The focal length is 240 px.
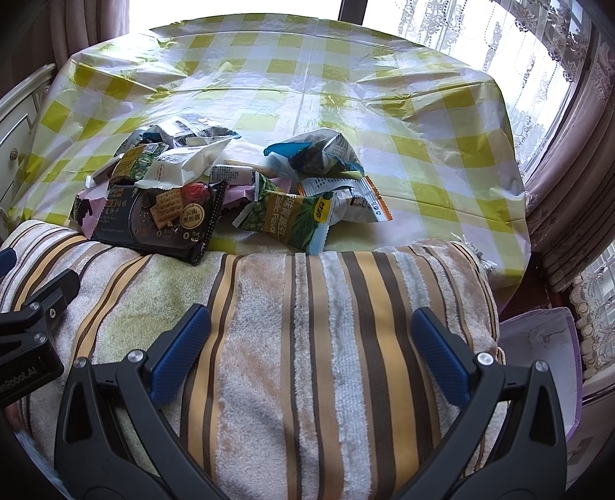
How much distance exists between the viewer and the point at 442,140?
31.2 cm

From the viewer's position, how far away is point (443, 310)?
0.111 metres

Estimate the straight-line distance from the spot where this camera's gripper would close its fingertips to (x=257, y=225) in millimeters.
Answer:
77

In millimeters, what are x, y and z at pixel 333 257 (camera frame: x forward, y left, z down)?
(145, -13, 11)

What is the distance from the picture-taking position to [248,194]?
0.570 ft

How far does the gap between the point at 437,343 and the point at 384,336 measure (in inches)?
1.11

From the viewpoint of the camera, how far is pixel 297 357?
0.092 m

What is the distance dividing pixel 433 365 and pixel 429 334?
0.56 inches

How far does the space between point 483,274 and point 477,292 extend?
0.114ft

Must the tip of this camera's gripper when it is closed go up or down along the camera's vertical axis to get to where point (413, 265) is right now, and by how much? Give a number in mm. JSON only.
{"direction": "up", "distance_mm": 21}

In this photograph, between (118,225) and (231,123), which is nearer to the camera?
(118,225)

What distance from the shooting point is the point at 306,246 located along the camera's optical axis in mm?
174

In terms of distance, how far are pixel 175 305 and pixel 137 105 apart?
1.462 ft

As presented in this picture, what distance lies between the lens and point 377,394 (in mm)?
81

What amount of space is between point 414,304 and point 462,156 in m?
0.303

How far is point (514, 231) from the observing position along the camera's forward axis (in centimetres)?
24.0

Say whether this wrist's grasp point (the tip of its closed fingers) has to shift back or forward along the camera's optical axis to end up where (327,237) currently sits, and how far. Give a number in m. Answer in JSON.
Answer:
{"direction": "forward", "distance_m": 0.063}

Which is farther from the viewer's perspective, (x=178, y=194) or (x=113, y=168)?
(x=113, y=168)

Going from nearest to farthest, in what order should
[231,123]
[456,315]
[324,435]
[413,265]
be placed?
[324,435] → [456,315] → [413,265] → [231,123]

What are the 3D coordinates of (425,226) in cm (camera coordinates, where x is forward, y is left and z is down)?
(21.9, -11.5, -1.3)

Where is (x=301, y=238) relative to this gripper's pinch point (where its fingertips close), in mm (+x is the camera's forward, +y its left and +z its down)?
(46, 8, -37)

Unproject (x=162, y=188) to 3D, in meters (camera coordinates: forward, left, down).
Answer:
(0.139, 0.104, -0.036)

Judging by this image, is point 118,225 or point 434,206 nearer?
point 118,225

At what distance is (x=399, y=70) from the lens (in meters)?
0.372

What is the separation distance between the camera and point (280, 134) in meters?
0.277

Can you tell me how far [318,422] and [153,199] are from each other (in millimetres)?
178

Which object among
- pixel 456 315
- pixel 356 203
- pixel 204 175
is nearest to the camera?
pixel 456 315
